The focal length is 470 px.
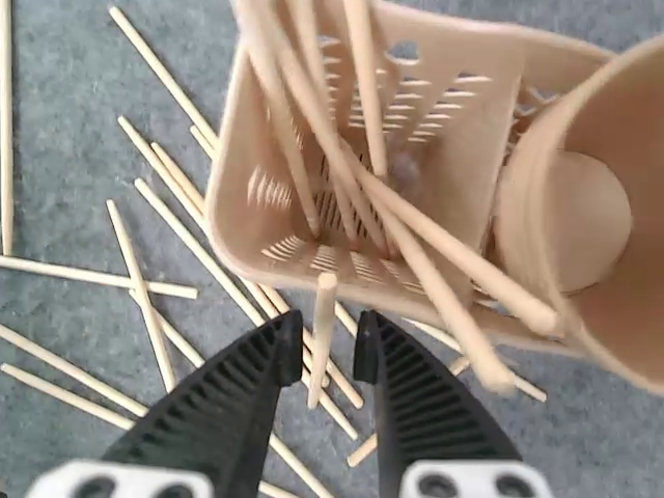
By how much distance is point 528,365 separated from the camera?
27.7 centimetres

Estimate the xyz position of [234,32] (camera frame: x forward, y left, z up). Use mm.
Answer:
(267, 61, 123)

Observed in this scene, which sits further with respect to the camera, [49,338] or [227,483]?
[49,338]

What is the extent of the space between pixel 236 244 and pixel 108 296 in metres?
0.185

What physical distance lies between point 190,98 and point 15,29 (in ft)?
0.353

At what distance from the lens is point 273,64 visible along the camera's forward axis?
11.9 centimetres

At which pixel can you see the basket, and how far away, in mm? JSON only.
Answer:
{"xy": [469, 50], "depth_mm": 127}

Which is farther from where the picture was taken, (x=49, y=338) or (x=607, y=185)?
(x=49, y=338)

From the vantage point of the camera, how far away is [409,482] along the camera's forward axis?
73 mm

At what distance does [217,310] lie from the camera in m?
0.273

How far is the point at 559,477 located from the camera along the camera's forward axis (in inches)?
11.07

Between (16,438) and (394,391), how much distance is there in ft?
0.924

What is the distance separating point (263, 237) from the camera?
0.527 feet

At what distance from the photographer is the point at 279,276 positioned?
4.63 inches

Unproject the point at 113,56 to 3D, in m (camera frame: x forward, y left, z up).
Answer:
(0.266, 0.130, 0.109)

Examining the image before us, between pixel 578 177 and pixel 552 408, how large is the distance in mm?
156

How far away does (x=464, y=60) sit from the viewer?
134 mm

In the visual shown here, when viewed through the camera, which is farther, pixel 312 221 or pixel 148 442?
pixel 312 221
